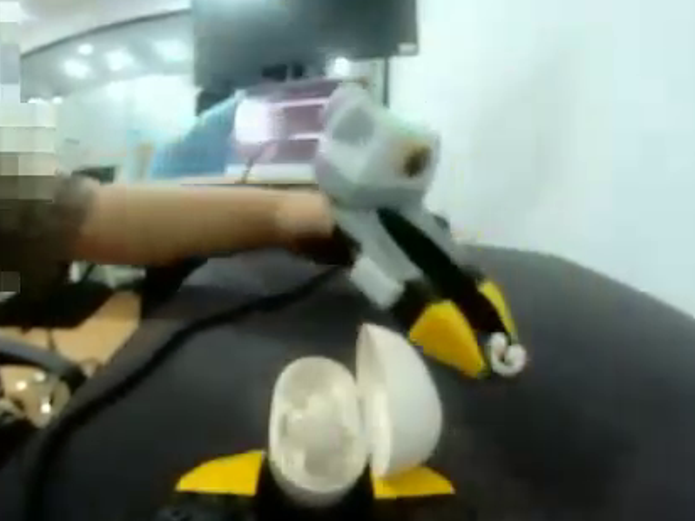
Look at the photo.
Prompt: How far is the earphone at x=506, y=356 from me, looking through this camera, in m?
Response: 0.201 m

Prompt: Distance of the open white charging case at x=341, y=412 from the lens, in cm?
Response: 9.2 cm

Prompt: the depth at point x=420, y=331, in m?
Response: 0.199 m

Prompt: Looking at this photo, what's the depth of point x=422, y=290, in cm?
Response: 20.3 cm

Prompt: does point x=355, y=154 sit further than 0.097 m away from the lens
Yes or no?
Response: Yes

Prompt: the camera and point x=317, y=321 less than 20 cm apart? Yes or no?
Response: No

